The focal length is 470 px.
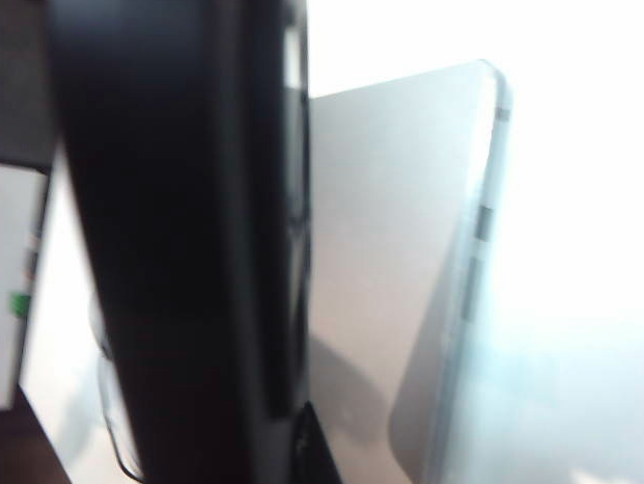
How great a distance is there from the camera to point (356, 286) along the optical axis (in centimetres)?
23.0

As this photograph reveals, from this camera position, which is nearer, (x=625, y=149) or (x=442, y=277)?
(x=625, y=149)

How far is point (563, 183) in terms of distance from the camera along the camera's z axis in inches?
6.99

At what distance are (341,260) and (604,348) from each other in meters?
0.122

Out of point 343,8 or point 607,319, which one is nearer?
point 607,319

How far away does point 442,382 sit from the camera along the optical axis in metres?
0.187

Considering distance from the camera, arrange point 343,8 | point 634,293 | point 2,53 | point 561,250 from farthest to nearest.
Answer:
point 2,53, point 343,8, point 561,250, point 634,293

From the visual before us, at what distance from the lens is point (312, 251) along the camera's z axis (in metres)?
0.259

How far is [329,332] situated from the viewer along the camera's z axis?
9.51 inches

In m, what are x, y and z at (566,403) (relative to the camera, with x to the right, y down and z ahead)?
(0.083, 0.055, 0.161)

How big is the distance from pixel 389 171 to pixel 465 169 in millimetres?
41

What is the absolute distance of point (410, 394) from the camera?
7.83 inches

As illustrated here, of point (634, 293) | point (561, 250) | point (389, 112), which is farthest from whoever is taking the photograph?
point (389, 112)

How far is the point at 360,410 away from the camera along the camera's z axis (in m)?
0.220

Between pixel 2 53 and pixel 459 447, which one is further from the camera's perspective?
pixel 2 53

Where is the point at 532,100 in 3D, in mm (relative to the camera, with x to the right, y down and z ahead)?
(85, -57, 191)

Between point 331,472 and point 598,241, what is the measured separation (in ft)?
0.440

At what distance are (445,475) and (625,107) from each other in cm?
15.2

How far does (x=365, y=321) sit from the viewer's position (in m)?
0.223

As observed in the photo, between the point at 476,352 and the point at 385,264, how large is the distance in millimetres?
55

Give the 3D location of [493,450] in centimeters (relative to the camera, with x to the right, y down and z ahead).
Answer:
(6.6, 8.0, 18.1)

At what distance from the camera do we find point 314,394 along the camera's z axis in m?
0.245

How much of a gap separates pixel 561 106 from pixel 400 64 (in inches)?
3.73
